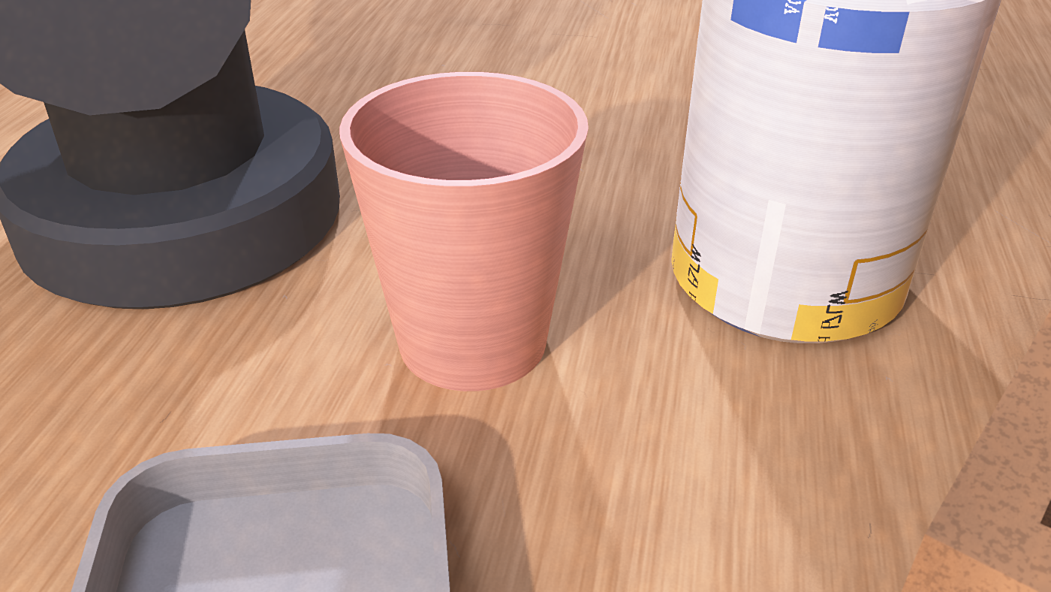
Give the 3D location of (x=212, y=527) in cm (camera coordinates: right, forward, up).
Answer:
(-8.7, 25.8, -6.4)

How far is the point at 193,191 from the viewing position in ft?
1.116

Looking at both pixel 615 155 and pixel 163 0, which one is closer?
pixel 163 0

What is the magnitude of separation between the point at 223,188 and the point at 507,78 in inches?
4.59

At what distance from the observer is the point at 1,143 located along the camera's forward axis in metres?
0.442

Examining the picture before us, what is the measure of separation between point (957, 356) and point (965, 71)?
0.103 metres

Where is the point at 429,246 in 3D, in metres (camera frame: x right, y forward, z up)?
(-0.027, 0.264, 0.014)

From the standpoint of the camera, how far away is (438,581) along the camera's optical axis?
22.4 cm

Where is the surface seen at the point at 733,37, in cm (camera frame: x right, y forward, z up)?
(6.2, 27.7, 7.7)

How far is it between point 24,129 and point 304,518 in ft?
0.987

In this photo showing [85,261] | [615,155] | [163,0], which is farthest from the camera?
[615,155]

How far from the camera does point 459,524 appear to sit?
0.865 ft

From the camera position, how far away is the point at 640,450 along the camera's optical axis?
0.940ft

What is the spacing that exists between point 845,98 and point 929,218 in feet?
0.224

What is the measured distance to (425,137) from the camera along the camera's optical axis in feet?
1.015

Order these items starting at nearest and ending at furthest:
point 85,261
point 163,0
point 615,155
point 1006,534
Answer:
point 1006,534 < point 163,0 < point 85,261 < point 615,155

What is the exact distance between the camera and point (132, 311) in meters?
0.340

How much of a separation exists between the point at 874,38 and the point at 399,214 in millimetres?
139

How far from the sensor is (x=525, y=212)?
0.260 meters

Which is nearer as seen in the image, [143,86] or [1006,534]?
[1006,534]

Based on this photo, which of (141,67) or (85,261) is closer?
(141,67)

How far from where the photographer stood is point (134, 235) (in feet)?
1.050

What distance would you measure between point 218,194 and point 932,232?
0.930 feet
